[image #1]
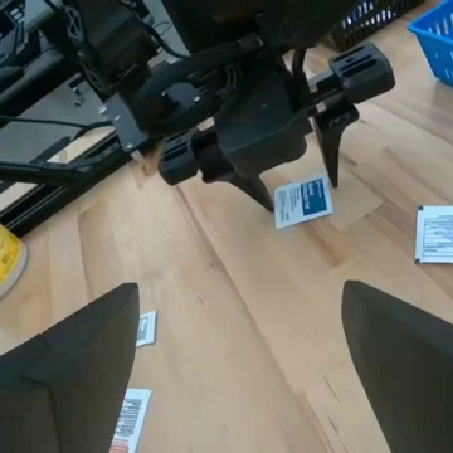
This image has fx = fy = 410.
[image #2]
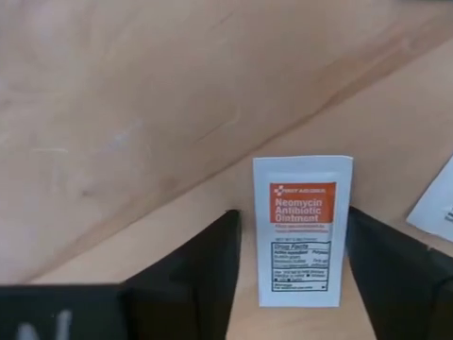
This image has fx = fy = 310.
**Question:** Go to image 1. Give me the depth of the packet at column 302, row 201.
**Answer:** around 0.358 metres

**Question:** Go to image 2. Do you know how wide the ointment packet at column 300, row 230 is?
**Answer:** around 0.030 metres

